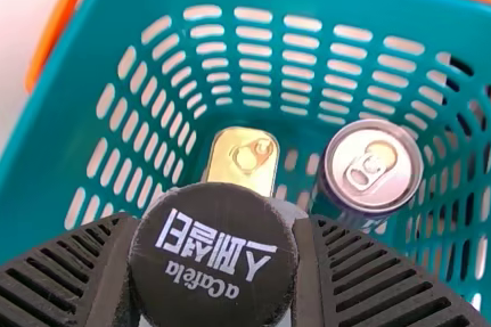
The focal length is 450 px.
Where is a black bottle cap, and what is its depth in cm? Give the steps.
Location: (214, 301)
Opposite edges: (130, 267), (295, 267)
Size in pixels = 295 - 130 = 165 px
Real size ≈ 3.8 cm
Distance = focal length · real size / size in pixels = 450 · 3.8 / 165 = 10.4 cm
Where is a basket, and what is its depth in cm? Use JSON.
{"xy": [11, 210], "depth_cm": 21.1}
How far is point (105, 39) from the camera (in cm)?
25.3
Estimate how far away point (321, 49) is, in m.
0.316
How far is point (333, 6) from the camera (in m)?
0.278
